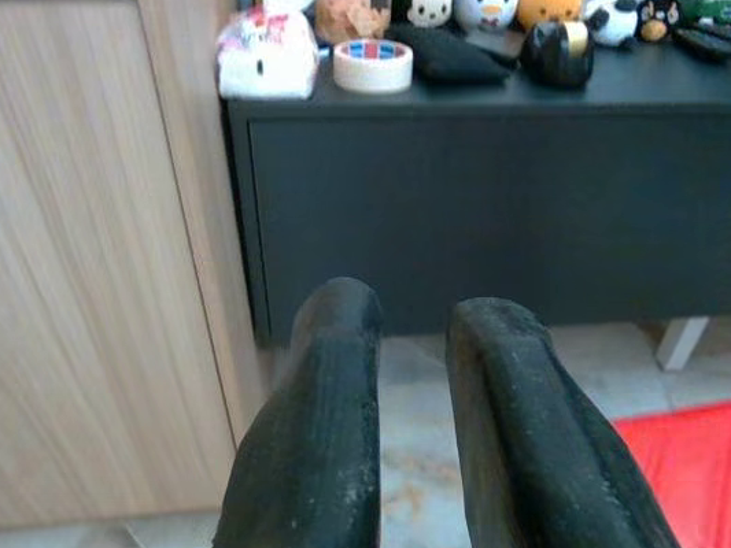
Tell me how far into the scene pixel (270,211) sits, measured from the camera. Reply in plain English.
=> Somewhere near 64.1cm.
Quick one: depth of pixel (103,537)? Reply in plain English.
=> Looks like 76.7cm.
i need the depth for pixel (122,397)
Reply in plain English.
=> Looks like 56.4cm.
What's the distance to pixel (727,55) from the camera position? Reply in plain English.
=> Maybe 76.3cm.
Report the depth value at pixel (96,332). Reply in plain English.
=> About 50.9cm.
